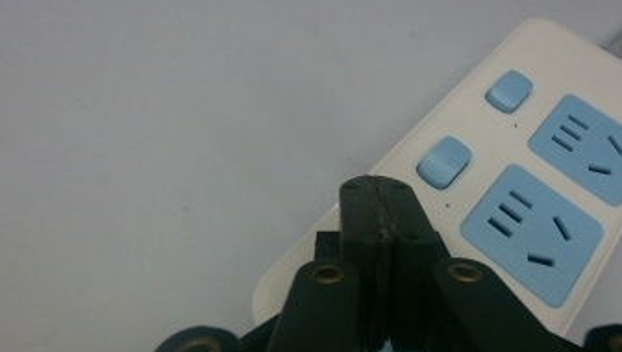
What's the depth of the white power strip located at <537, 188> in this frame? (Unit: mm) Answer in a sentence.
The distance between the lens and the white power strip located at <537, 188> is 120 millimeters.

What's the depth of pixel <419, 147> in this frame? (Unit: mm) Answer in a sentence.
The distance between the lens and pixel <419, 147> is 127 millimeters.

What's the depth of pixel <206, 217> in this frame? (Unit: mm) Answer in a sentence.
The distance between the lens and pixel <206, 217> is 146 millimeters.

